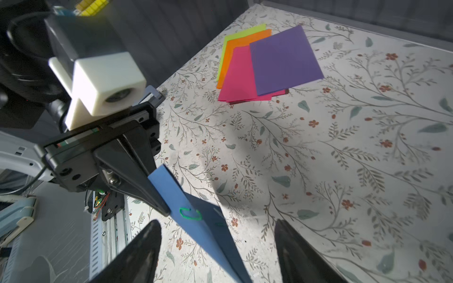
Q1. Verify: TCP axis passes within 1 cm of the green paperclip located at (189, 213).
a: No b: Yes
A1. a

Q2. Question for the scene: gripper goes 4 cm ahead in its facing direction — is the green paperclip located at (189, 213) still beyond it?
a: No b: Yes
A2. a

